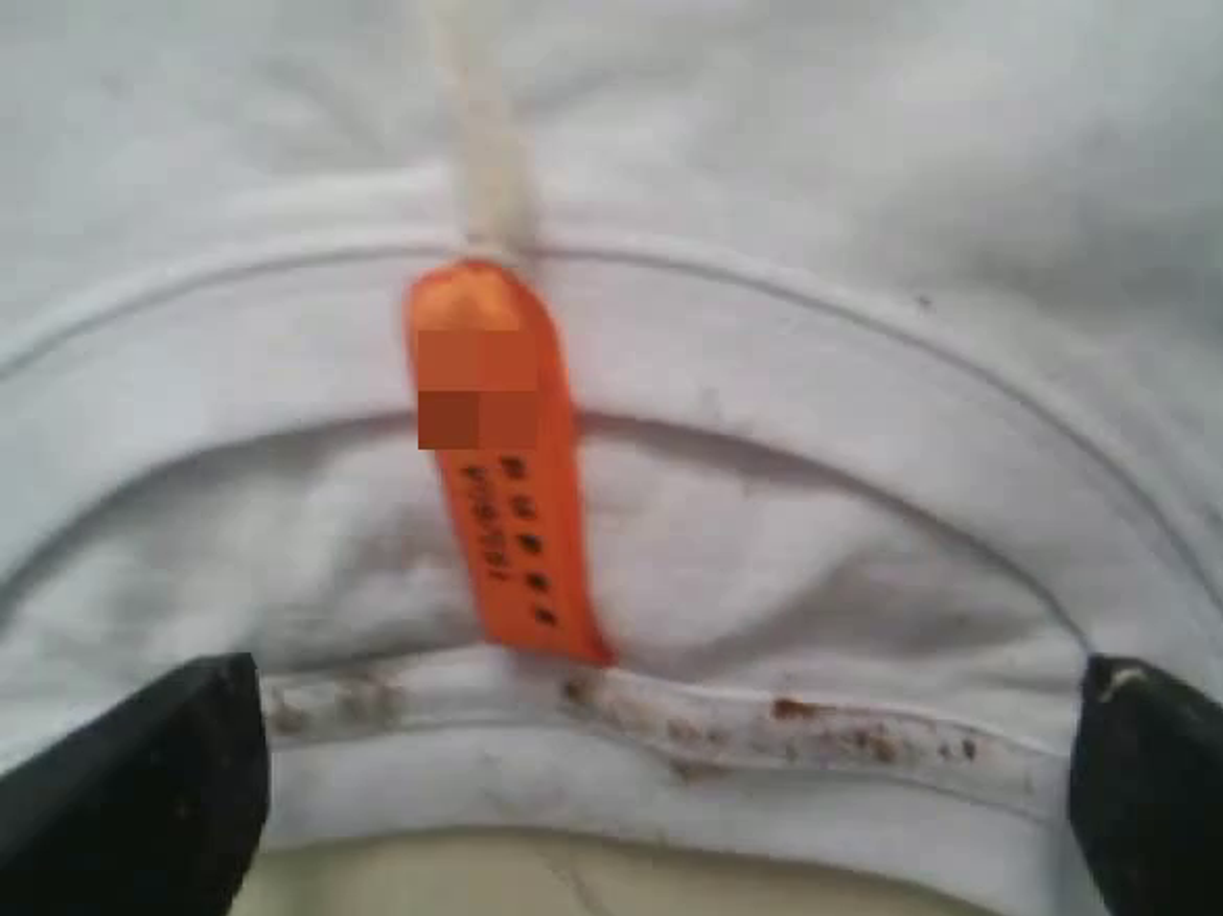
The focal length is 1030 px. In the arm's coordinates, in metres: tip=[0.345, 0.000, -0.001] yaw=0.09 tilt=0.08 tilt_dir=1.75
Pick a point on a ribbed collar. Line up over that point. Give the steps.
Ribbed collar: pixel (688, 733)
Where the gripper would land: (678, 683)
Offset right in the picture ~ 0.001 m
Offset up in the picture ~ -0.007 m
Picture right, in the arm's axes = (cos(yaw), sin(yaw)) = (cos(0.09), sin(0.09)) = (0.996, 0.090)
Picture up, in the arm's axes = (-sin(yaw), cos(yaw)) = (-0.090, 0.996)
Move = offset right * picture right + offset up * picture up = 0.001 * (0.996, 0.090) + (-0.007) * (-0.090, 0.996) = (0.002, -0.007) m
Goal = tip + move = (0.345, 0.000) + (0.002, -0.007) = (0.347, -0.007) m
Distance to move = sqrt(0.002**2 + (-0.007)**2) = 0.007 m
Lined up already (within 0.02 m)? 0.007 < 0.02, so yes
